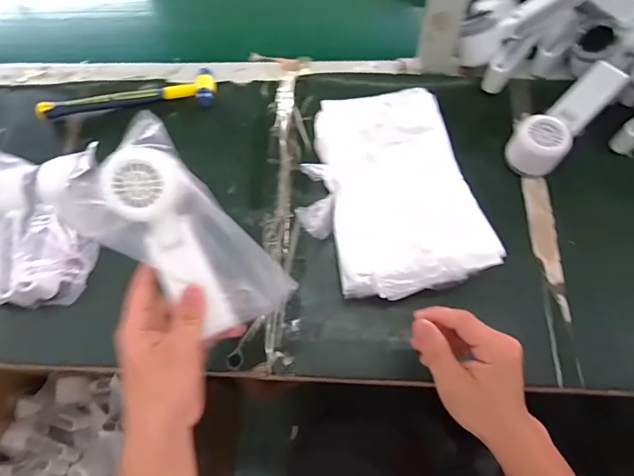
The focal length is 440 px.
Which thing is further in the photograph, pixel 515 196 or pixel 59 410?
pixel 59 410

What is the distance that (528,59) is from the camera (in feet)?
1.955

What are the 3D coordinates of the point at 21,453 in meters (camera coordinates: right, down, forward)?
(-0.539, 0.393, 0.794)

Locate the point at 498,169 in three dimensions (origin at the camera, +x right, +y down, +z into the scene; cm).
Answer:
(23.7, -8.9, 56.8)

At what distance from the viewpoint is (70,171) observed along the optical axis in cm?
51.9

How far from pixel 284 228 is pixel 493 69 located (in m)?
0.335

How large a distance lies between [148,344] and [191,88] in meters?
0.392

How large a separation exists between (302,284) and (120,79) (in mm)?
424

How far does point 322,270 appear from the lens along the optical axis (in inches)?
19.94

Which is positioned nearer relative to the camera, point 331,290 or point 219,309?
point 219,309

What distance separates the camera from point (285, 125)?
585mm

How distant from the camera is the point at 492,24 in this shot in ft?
1.809

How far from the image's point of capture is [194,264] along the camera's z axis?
0.368m

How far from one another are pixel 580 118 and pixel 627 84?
3.03 inches

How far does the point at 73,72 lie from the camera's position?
0.655 m

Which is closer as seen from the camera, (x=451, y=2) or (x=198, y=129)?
(x=451, y=2)

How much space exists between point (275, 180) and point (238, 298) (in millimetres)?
229

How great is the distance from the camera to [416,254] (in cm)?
45.5

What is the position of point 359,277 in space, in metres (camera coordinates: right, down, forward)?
(0.045, 0.042, 0.461)

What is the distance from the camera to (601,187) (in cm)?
57.2

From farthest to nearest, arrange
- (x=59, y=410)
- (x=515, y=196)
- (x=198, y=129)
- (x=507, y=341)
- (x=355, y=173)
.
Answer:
1. (x=59, y=410)
2. (x=198, y=129)
3. (x=515, y=196)
4. (x=355, y=173)
5. (x=507, y=341)

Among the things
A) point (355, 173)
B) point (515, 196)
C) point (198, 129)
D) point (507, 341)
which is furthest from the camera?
point (198, 129)

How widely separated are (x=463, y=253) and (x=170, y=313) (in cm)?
30.0
